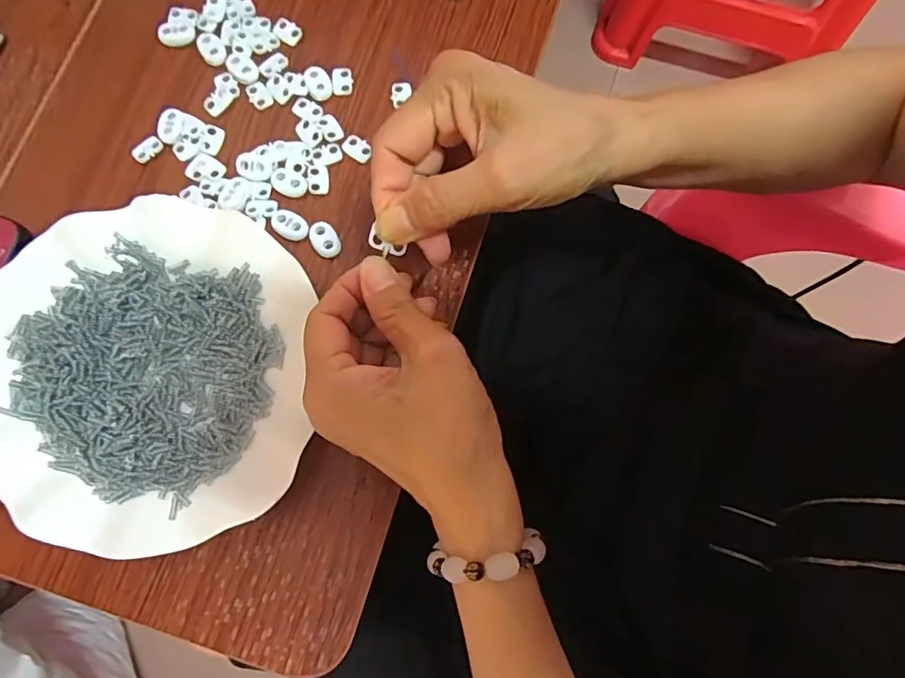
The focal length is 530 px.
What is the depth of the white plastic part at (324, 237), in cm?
31.4
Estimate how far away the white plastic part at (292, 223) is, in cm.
31.4
